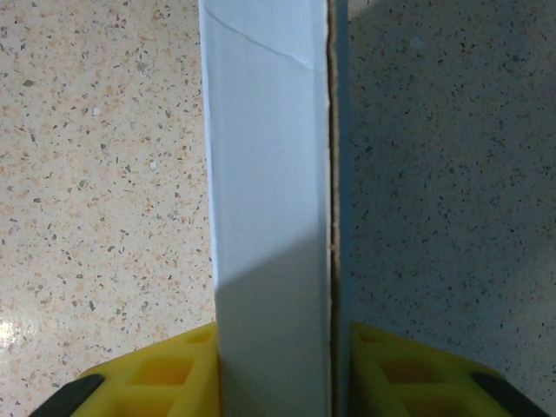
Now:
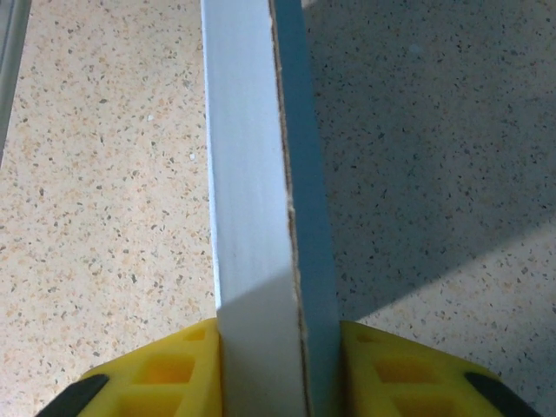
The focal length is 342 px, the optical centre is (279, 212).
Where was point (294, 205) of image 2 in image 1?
moved
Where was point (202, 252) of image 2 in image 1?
[170, 277]
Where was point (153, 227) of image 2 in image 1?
[110, 248]
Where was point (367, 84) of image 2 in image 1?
[359, 85]
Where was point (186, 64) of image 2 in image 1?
[139, 39]
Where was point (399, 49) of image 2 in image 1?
[398, 41]
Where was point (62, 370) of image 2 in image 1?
[16, 404]
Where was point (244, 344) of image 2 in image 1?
moved
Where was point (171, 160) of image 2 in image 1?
[127, 168]
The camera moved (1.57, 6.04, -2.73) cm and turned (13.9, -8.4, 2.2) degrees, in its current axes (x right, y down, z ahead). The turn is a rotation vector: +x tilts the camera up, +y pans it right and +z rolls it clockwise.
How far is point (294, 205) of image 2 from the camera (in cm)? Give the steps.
In image 1: it moved, so can't triangulate
Estimated depth: about 7.3 cm
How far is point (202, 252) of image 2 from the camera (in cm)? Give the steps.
In image 1: (170, 277)
Lens distortion: small
With the camera's turn undone = (170, 277) rotated by (-13.9, 8.4, -2.2) degrees = (221, 368)
Disparity in y = 368 - 252 = 116 px
Pixels from centre = 368 - 212 = 156 px
Depth = (focal length * move down - pixels from centre * move ahead) / disparity = (342 * 6.04 - 156 * (-2.73)) / 116 = (2065.68 - (-425.88)) / 116 = 2491.56 / 116 = 21.5 cm
